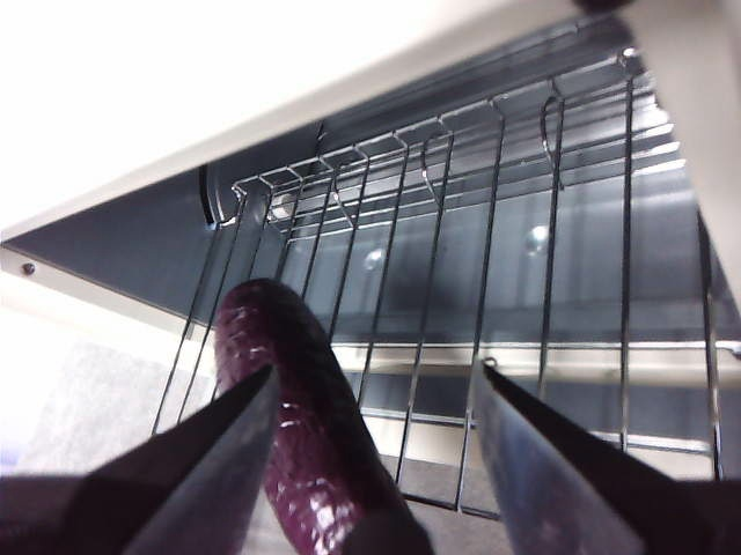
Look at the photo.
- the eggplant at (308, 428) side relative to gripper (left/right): left
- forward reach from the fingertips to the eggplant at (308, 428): 0.015 m
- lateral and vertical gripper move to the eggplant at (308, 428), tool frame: left 0.021 m / down 0.028 m
